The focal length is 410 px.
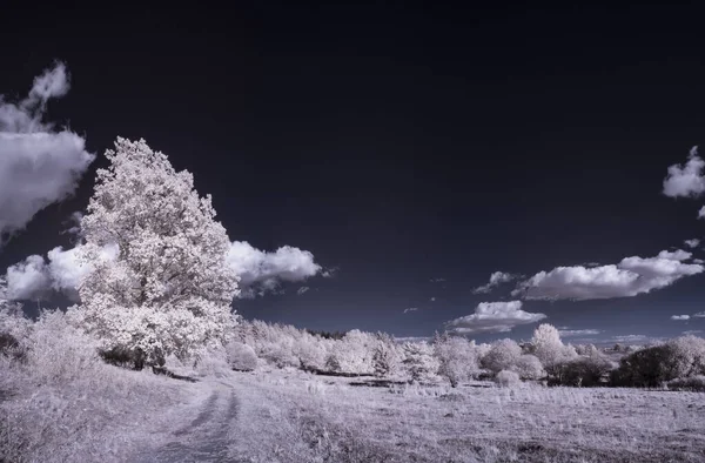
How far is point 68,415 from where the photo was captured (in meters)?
9.71

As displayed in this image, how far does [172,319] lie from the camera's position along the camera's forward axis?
62.4 ft

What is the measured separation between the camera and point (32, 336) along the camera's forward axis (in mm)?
13125

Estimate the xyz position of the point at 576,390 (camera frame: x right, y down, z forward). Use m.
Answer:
(17.57, 12.50, 32.50)

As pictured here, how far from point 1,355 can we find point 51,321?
364 cm

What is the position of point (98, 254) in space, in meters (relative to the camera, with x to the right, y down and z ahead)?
(-12.27, 1.10, 19.97)

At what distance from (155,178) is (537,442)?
1999cm

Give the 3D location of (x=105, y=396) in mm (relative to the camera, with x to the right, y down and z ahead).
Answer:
(-7481, 4993, 12523)

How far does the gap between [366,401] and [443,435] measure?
44.1 ft

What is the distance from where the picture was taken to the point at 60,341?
516 inches

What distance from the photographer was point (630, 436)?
11.9m

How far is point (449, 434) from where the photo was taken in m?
13.0

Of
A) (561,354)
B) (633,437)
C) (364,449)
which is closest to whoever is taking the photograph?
(364,449)

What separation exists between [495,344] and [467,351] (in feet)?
44.0

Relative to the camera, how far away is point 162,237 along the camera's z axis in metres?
20.6

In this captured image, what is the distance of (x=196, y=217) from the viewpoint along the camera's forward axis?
21547 millimetres

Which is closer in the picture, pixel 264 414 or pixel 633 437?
pixel 633 437

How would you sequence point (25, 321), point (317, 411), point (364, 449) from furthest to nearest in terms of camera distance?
1. point (317, 411)
2. point (25, 321)
3. point (364, 449)

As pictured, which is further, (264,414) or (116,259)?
(116,259)

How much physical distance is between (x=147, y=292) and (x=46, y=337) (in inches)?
257

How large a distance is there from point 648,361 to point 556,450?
45.1 m

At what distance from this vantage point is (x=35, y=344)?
1248cm

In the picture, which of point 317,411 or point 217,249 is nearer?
point 317,411
